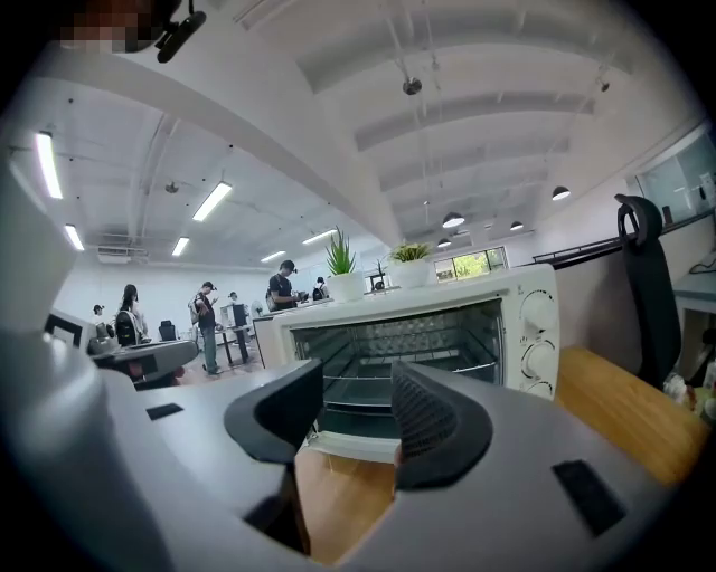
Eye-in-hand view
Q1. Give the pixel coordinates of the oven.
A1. <404, 335>

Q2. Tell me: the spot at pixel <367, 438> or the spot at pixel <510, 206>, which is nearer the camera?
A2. the spot at pixel <367, 438>

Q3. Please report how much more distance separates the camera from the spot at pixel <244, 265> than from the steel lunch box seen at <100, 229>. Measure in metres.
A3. This photo doesn't show any steel lunch box.

